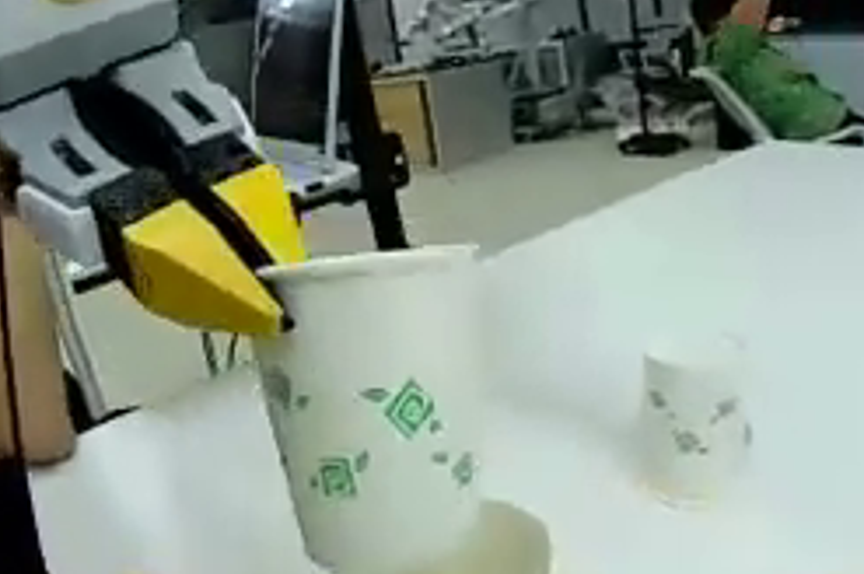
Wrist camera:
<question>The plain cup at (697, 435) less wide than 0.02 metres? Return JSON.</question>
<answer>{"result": false}</answer>
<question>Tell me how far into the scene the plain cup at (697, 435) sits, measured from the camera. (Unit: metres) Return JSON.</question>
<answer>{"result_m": 0.37}</answer>
